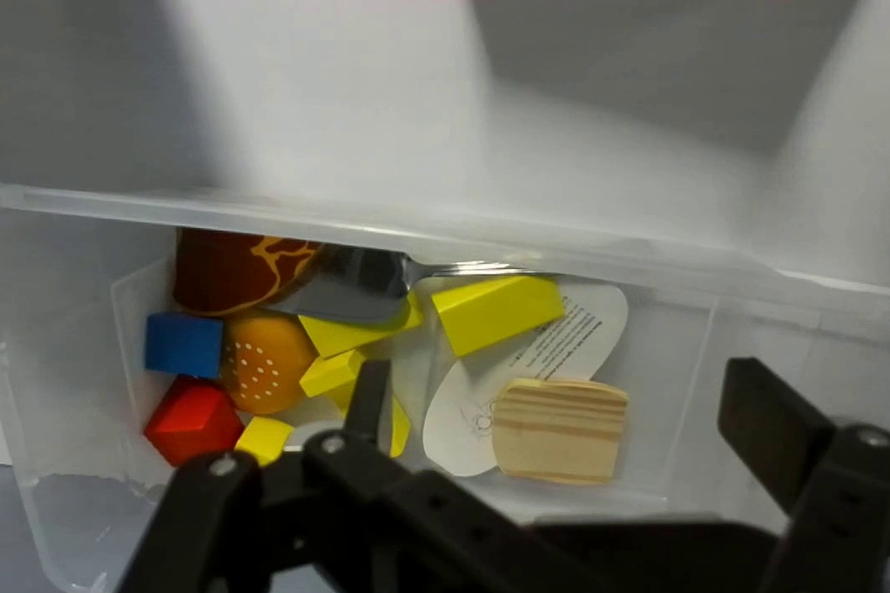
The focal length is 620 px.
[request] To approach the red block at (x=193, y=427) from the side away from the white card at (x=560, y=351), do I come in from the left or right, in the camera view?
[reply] Left
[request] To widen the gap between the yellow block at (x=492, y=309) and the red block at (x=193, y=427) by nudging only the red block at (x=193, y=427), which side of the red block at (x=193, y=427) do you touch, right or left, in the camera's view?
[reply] Right
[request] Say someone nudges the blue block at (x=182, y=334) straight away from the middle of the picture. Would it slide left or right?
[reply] Left
